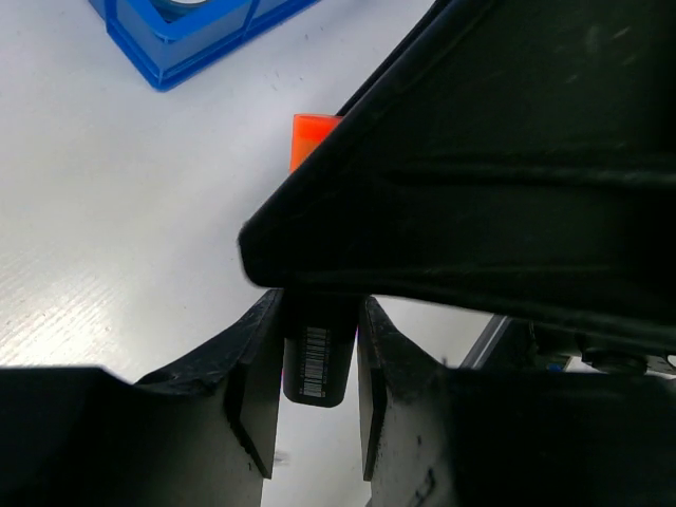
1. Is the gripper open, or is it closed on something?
It appears closed around a black object with a barcode.
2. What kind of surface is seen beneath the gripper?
It is a pale, whitish, slightly shiny flat surface.
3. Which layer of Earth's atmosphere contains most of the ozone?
The stratosphere
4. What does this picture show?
A close-up from a gripper's camera shows dark jaws around a black object with a barcode and an orange end, above a pale surface with part of a blue plastic container at the top.
5. I want to know how far the spot at 424,225 is from the camera.
7.1 cm
6. Could you figure out which of the black highlighter at pixel 317,359 and the point at pixel 311,137 is farther away?
the black highlighter
7. how far away is the black highlighter at pixel 317,359 from the spot at 632,267
10.3 cm
